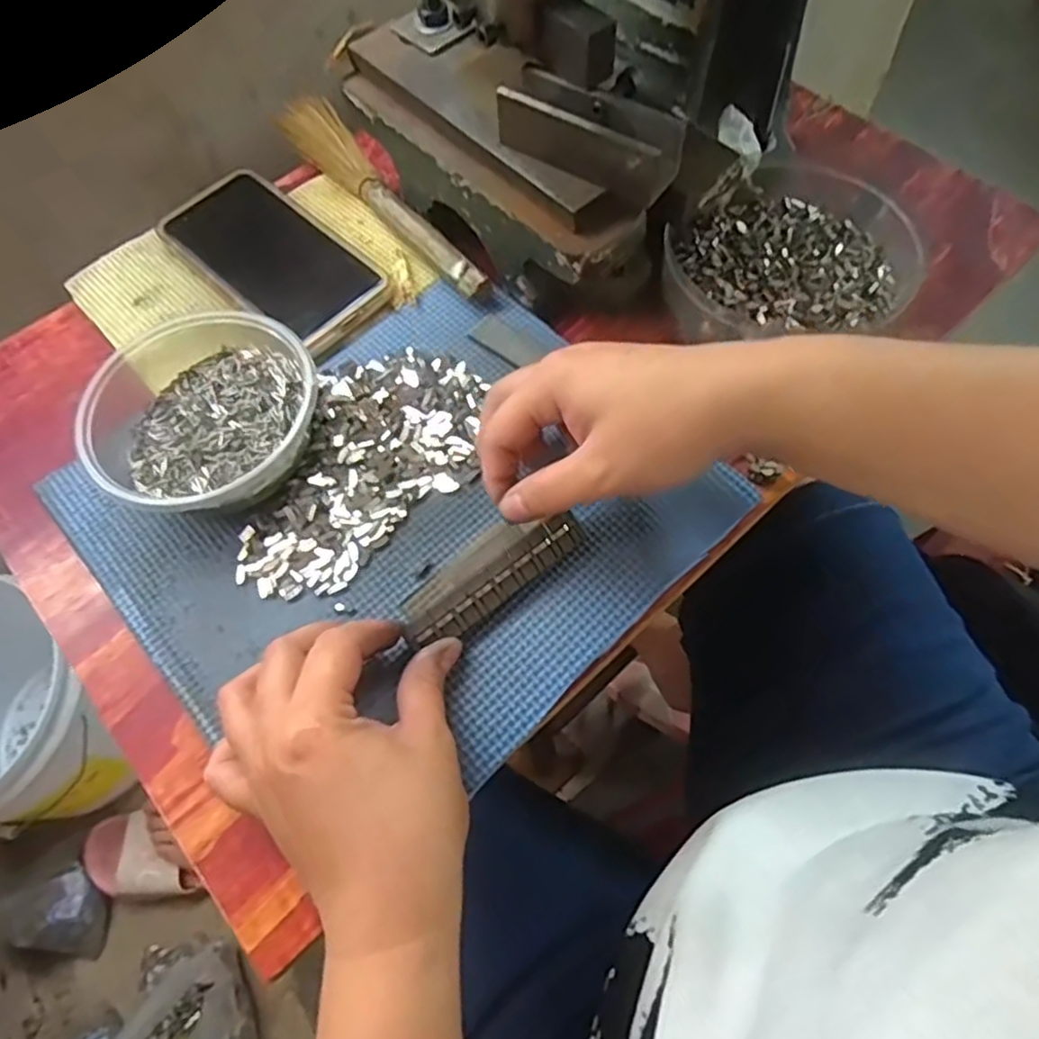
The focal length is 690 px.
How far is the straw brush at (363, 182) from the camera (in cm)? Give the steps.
Edge pixels: (291, 103), (468, 299)
True size across the line of sight ≈ 17.1 cm
Apparent size = √((468 − 291)² + (299 − 103)²) = 264 px
Depth = focal length × true size ÷ apparent size = 690 × 17.1 ÷ 264 = 44.7 cm
